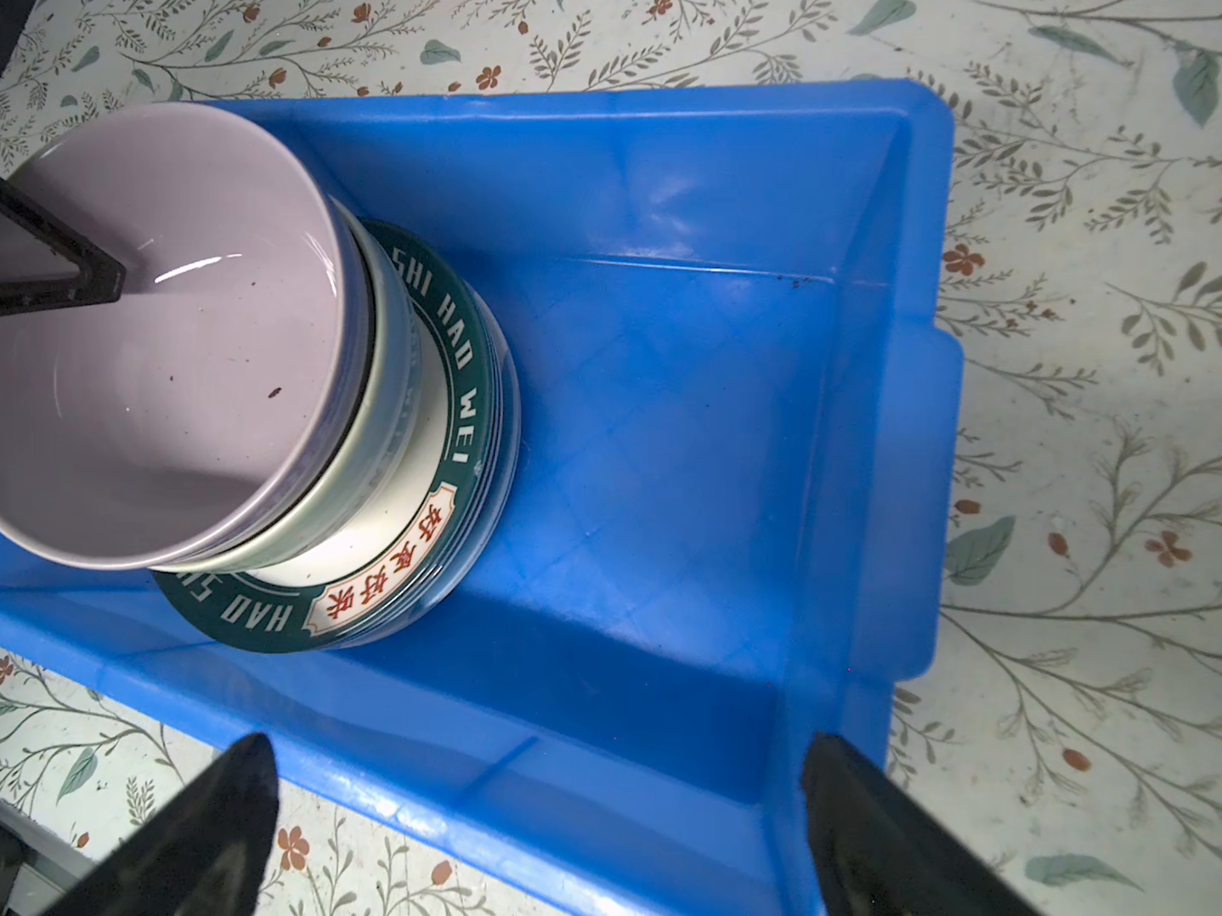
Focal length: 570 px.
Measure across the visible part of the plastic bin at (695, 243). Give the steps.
Physical span ≈ 24.6 cm
Opposite edges: (367, 813), (707, 89)
Span in the image = sqrt((707 - 367)^2 + (813 - 89)^2) = 800 px
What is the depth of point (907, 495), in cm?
15.2
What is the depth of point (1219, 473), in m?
0.209
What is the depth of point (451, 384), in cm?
26.6
